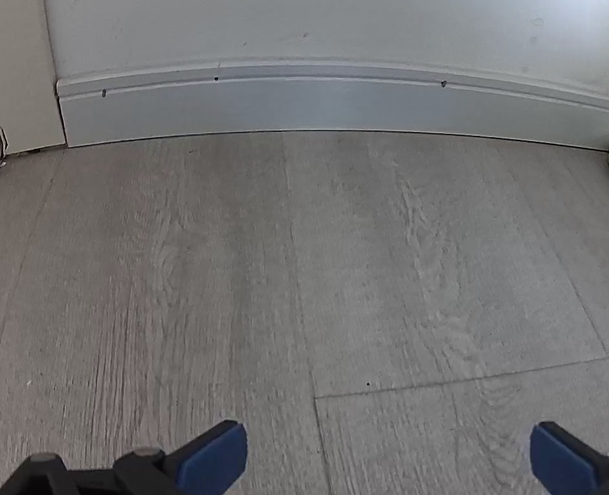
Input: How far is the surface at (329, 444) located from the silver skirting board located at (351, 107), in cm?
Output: 28.8 cm.
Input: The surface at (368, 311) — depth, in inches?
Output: 11.6 in.
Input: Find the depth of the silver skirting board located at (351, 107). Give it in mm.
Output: 413 mm.
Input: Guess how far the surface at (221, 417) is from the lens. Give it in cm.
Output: 24.4 cm.
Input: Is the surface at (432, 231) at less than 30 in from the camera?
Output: Yes.
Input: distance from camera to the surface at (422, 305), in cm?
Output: 30.0 cm.
